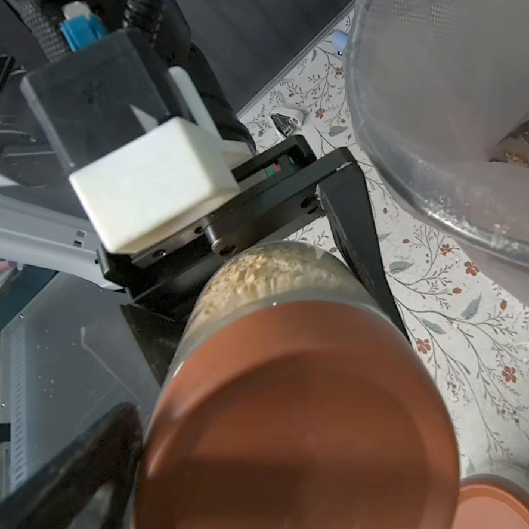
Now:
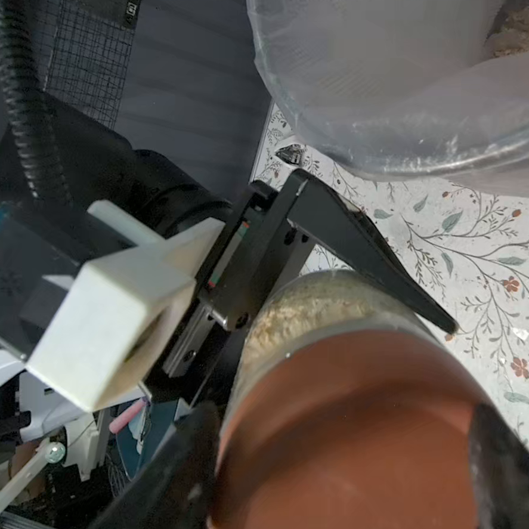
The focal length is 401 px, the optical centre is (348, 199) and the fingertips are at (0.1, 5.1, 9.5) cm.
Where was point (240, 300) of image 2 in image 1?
[238, 232]
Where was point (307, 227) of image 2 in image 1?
[332, 202]
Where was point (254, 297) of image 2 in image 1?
[247, 236]
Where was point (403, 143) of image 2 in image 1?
[457, 202]
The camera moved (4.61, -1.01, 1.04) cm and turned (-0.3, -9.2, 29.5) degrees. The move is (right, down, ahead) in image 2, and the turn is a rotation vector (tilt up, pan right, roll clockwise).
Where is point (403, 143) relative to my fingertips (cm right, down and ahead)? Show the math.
Same point in image 1: (457, 202)
Lens distortion: small
With the camera's turn undone = (457, 202) rotated by (0.3, 9.2, -29.5) degrees = (513, 126)
Disparity in x = 513 - 403 = 110 px
Pixels from centre = 513 - 348 = 165 px
Depth = (focal length * move right - pixels from centre * move ahead) / disparity = (401 * 4.61 - 165 * 1.04) / 110 = (1848.61 - 171.6) / 110 = 1677.01 / 110 = 15.2 cm
Right of the camera = (x - centre x) * depth / focal length = (403 - 348) * 15.2 / 401 = 2.1 cm
Down from the camera = (y - centre y) * depth / focal length = (143 - 199) * 15.2 / 401 = -2.1 cm
From the fingertips = (right, down, depth) - fingertips = (2.1, -2.1, 15.2) - (0.1, 5.1, 9.5) = (2.0, -7.2, 5.7) cm
Would closing now pinch that exact spot? no
